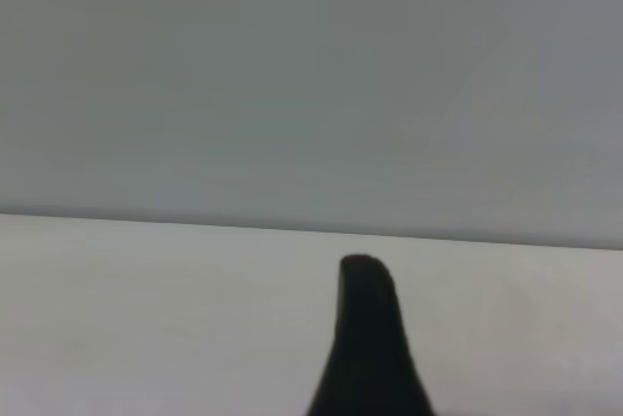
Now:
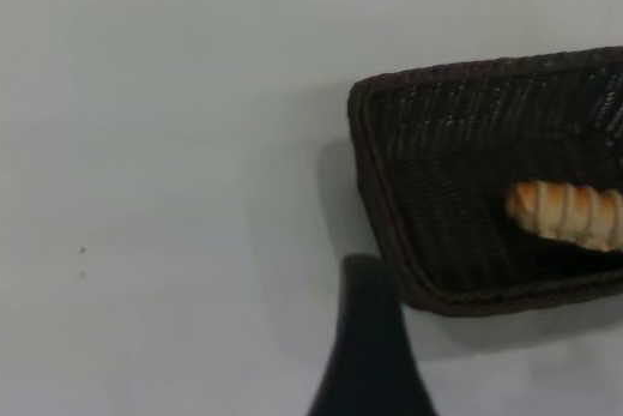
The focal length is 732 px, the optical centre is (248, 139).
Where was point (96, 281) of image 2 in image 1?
out of view
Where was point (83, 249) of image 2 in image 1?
out of view
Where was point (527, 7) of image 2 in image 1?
[436, 350]
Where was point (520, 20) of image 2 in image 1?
[428, 365]
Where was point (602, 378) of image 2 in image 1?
out of view
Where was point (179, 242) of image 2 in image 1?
out of view
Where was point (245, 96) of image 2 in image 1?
out of view
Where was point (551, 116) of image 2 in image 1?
out of view
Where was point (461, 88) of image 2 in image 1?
out of view
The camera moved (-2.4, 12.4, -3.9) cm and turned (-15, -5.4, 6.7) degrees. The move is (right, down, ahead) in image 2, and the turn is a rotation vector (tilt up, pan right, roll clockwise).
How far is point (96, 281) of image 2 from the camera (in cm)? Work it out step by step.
Match in image 1: out of view, so can't triangulate
Estimated depth ≈ 57.3 cm
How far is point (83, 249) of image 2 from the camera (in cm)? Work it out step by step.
Match in image 1: out of view, so can't triangulate
Estimated depth ≈ 58.6 cm
